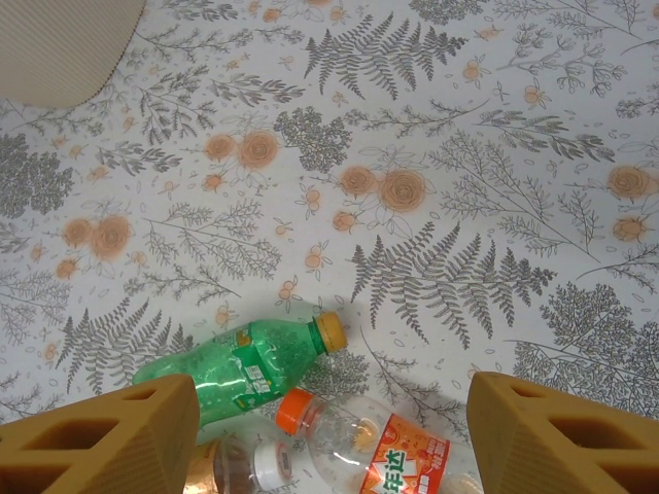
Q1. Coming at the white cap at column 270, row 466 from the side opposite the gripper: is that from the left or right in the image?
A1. left

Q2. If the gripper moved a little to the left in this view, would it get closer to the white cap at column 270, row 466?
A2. yes

